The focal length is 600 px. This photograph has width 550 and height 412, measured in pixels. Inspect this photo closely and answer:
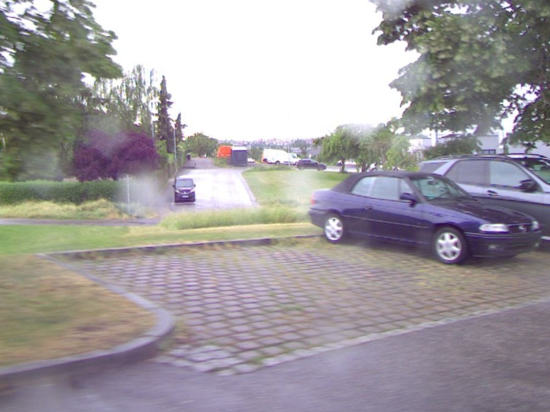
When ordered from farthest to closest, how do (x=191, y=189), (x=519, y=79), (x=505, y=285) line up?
(x=191, y=189) > (x=519, y=79) > (x=505, y=285)

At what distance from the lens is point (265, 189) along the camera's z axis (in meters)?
55.6

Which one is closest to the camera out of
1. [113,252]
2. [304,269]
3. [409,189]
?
[304,269]

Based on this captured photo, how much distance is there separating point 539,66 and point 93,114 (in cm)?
4512

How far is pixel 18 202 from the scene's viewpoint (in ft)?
144

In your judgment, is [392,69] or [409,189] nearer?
[409,189]

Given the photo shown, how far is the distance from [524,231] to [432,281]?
2404mm

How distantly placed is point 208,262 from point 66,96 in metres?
3.24

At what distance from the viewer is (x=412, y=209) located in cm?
1016

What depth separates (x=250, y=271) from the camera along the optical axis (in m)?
8.22

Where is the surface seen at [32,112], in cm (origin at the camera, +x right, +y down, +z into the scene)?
(-276, -101, 648)

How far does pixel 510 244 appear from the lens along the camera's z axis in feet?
31.7

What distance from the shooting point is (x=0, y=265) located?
25.0 ft

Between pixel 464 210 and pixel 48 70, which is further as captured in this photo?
pixel 464 210

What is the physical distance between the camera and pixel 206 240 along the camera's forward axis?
33.9ft

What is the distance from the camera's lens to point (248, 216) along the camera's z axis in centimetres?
2347

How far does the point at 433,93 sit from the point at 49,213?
104ft

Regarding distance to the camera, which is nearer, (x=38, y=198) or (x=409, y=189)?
(x=409, y=189)

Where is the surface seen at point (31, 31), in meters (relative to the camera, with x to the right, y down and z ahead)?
(-2.81, -1.93, 6.53)

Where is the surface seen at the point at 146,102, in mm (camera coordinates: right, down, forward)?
(-12081, -9286, 54375)

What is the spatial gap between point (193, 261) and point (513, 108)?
807 cm

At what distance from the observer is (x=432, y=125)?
13.8 m

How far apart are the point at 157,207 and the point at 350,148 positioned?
29389 millimetres
